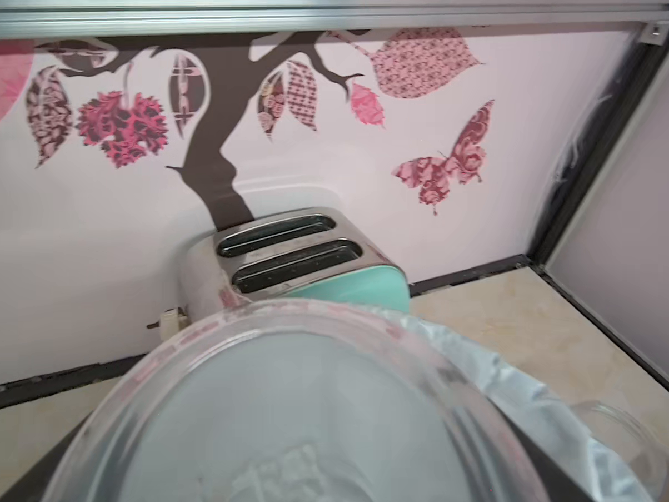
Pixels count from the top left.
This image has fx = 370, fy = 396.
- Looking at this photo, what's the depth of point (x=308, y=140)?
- 46.5cm
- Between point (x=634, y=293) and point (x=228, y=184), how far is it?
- 70.6cm
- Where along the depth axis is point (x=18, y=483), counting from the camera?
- 6.2cm
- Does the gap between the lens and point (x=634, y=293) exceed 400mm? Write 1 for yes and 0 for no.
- 1
